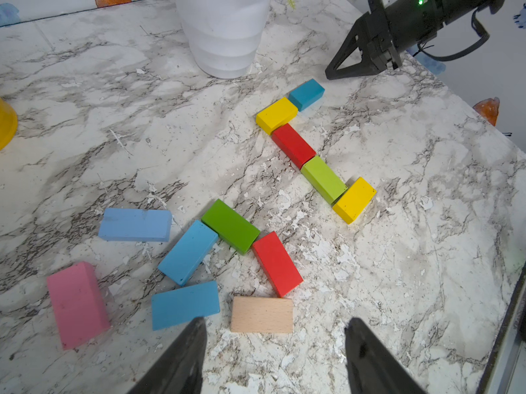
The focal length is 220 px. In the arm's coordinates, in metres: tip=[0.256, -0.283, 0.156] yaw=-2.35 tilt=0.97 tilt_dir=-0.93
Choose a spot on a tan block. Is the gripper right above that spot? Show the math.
Tan block: pixel (262, 314)
Spot straight below the gripper: (245, 325)
Offset right in the image: about 0.016 m
Offset up in the image: about 0.008 m
Image right, in the arm's axes = (cos(yaw), sin(yaw)) = (cos(-2.35), sin(-2.35)) = (-0.703, -0.711)
Image up, in the arm's axes = (-sin(yaw), cos(yaw)) = (0.711, -0.703)
Move = offset right * image right + offset up * image up = 0.016 * (-0.703, -0.711) + 0.008 * (0.711, -0.703) = (-0.006, -0.017) m
New position = tip + move = (0.256, -0.283) + (-0.006, -0.017) = (0.250, -0.300) m
Length of the move = sqrt((-0.006)^2 + (-0.017)^2) = 0.018 m
Lined up (within 0.02 m)? 0.018 < 0.02, so yes
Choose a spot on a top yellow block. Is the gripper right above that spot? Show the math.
Top yellow block: pixel (276, 115)
Spot straight below the gripper: (245, 325)
Offset right in the image: about 0.029 m
Offset up in the image: about 0.251 m
Image right, in the arm's axes = (cos(yaw), sin(yaw)) = (cos(-2.35), sin(-2.35)) = (-0.703, -0.711)
Image up, in the arm's axes = (-sin(yaw), cos(yaw)) = (0.711, -0.703)
Move = offset right * image right + offset up * image up = 0.029 * (-0.703, -0.711) + 0.251 * (0.711, -0.703) = (0.158, -0.197) m
New position = tip + move = (0.256, -0.283) + (0.158, -0.197) = (0.414, -0.480) m
Length of the move = sqrt(0.158^2 + (-0.197)^2) = 0.253 m
Lined up (within 0.02 m)? 0.253 >= 0.02, so no
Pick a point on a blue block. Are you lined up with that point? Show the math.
Blue block: pixel (184, 304)
Spot straight below the gripper: (245, 325)
Offset right in the image: about -0.056 m
Offset up in the image: about 0.016 m
Image right, in the arm's axes = (cos(yaw), sin(yaw)) = (cos(-2.35), sin(-2.35)) = (-0.703, -0.711)
Image up, in the arm's axes = (-sin(yaw), cos(yaw)) = (0.711, -0.703)
Move = offset right * image right + offset up * image up = -0.056 * (-0.703, -0.711) + 0.016 * (0.711, -0.703) = (0.051, 0.029) m
New position = tip + move = (0.256, -0.283) + (0.051, 0.029) = (0.307, -0.254) m
Length of the move = sqrt(0.051^2 + 0.029^2) = 0.059 m
Lined up (within 0.02 m)? 0.059 >= 0.02, so no
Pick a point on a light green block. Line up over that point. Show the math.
Light green block: pixel (322, 177)
Spot straight below the gripper: (245, 325)
Offset right in the image: about 0.092 m
Offset up in the image: about 0.162 m
Image right, in the arm's axes = (cos(yaw), sin(yaw)) = (cos(-2.35), sin(-2.35)) = (-0.703, -0.711)
Image up, in the arm's axes = (-sin(yaw), cos(yaw)) = (0.711, -0.703)
Move = offset right * image right + offset up * image up = 0.092 * (-0.703, -0.711) + 0.162 * (0.711, -0.703) = (0.051, -0.179) m
New position = tip + move = (0.256, -0.283) + (0.051, -0.179) = (0.307, -0.462) m
Length of the move = sqrt(0.051^2 + (-0.179)^2) = 0.186 m
Lined up before moving (within 0.02 m)? 0.186 >= 0.02, so no
